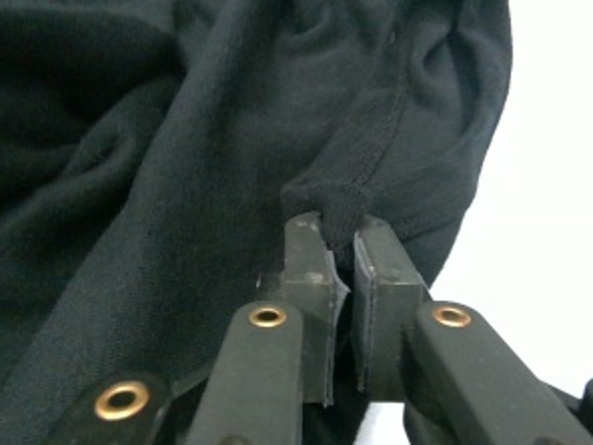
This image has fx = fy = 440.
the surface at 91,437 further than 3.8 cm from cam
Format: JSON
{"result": true}

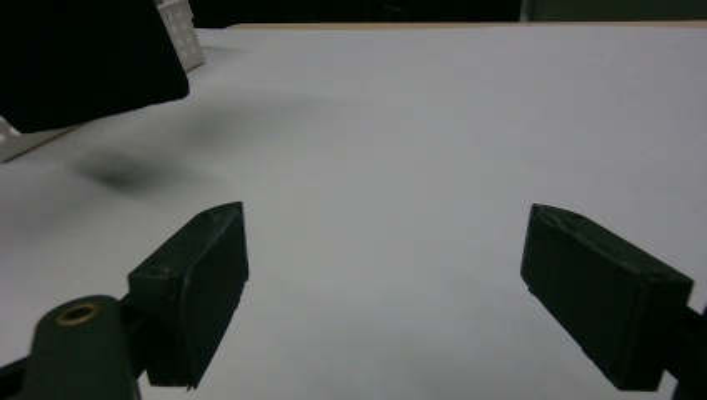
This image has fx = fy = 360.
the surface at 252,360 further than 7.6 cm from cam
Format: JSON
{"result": true}

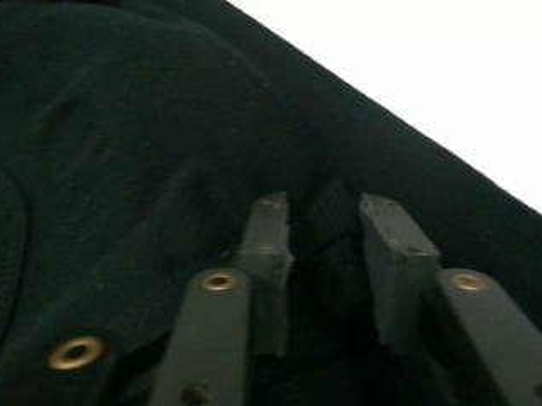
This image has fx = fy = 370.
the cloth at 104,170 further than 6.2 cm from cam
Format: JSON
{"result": true}

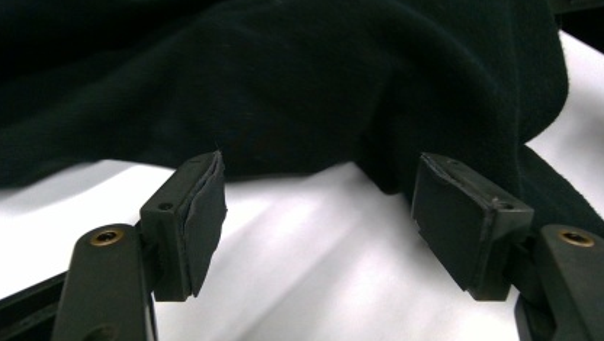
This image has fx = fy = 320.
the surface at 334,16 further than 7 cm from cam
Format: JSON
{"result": true}

